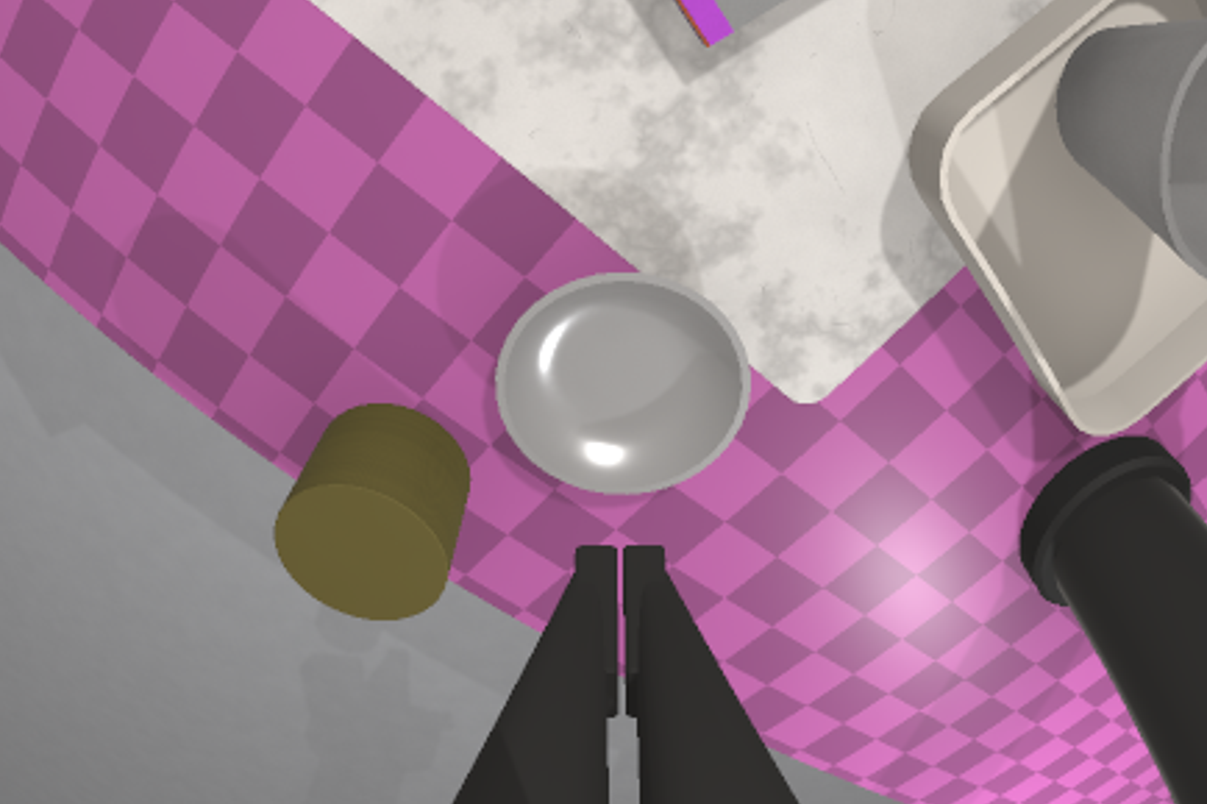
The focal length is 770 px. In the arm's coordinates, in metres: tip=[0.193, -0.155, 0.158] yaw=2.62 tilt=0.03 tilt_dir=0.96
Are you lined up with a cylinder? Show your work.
Cylinder: pixel (376, 513)
Spot straight below the gripper: (617, 295)
Error right in the picture ~ -0.079 m
Error up in the picture ~ -0.056 m
Picture right, in the arm's axes = (cos(yaw), sin(yaw)) = (cos(2.62), sin(2.62)) = (-0.867, 0.498)
Picture up, in the arm's axes = (-sin(yaw), cos(yaw)) = (-0.498, -0.867)
Move = error right * picture right + error up * picture up = -0.079 * (-0.867, 0.498) + (-0.056) * (-0.498, -0.867) = (0.096, 0.009) m
Target = tip + move = (0.193, -0.155) + (0.096, 0.009) = (0.289, -0.146) m
Length of the move = sqrt(0.096**2 + 0.009**2) = 0.096 m
Lined up (within 0.02 m)? 0.096 >= 0.02, so no
